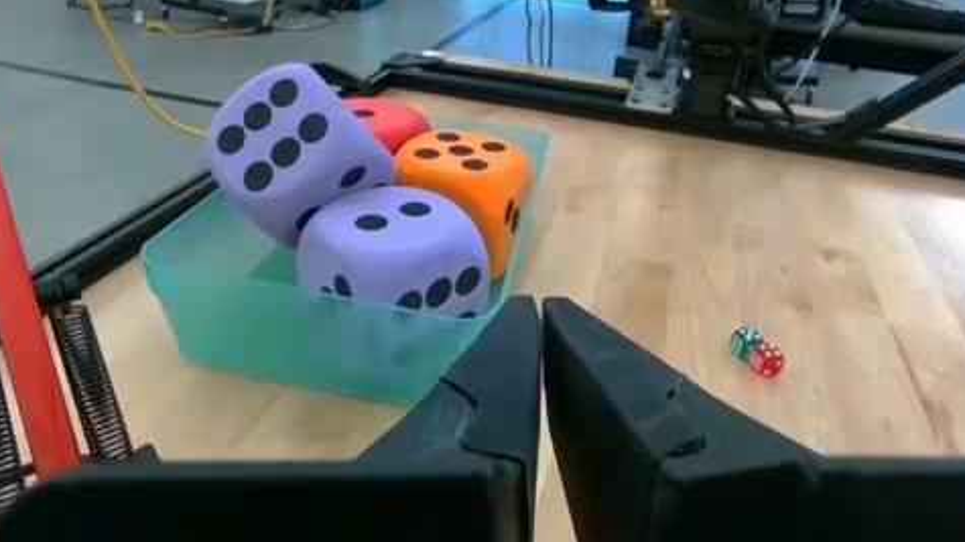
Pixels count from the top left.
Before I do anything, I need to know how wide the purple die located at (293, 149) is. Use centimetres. I'd put it at 7.6 centimetres.
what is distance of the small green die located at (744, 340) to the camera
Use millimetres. It's 400 millimetres away.
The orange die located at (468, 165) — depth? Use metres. Estimated at 0.414 metres.
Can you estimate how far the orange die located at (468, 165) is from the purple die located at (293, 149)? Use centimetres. They're about 11.4 centimetres apart.
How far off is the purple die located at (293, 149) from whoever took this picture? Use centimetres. Roughly 34.6 centimetres.
